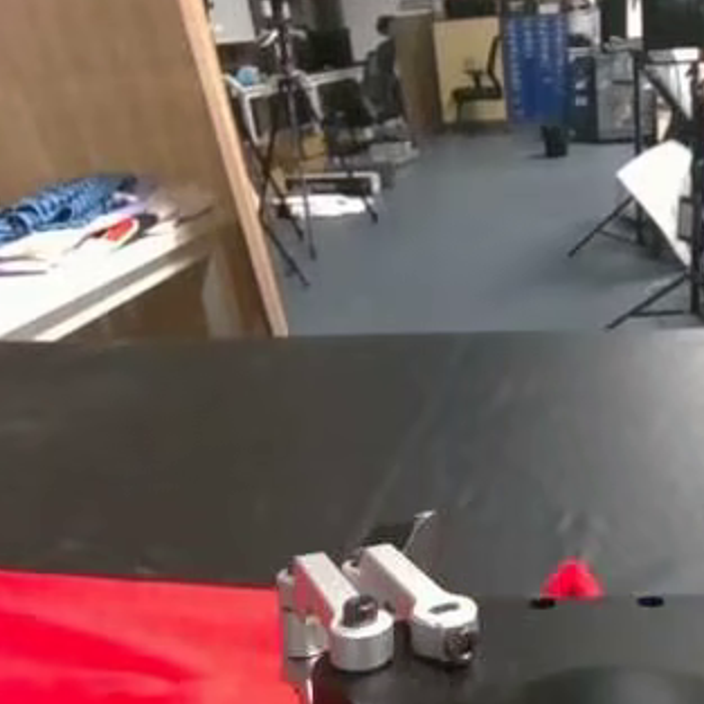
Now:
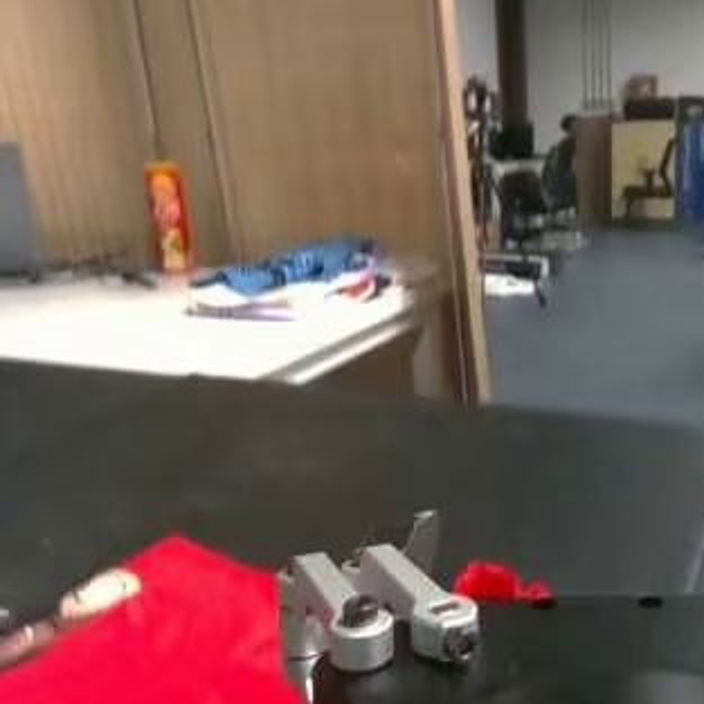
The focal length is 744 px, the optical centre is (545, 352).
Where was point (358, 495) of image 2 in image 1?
[74, 449]
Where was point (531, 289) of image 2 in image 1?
[362, 206]
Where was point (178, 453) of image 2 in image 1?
out of view
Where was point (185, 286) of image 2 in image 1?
out of view
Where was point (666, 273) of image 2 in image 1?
[499, 177]
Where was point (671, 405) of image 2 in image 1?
[505, 310]
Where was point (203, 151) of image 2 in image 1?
out of view
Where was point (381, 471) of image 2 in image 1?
[103, 420]
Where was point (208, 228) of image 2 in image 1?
out of view
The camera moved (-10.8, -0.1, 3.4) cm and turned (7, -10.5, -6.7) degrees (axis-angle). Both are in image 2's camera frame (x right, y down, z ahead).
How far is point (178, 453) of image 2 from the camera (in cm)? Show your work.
Same point in image 1: out of view, so can't triangulate
Depth ~ 59.8 cm
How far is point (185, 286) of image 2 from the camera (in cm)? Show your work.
Same point in image 1: out of view, so can't triangulate
Depth ~ 129.2 cm
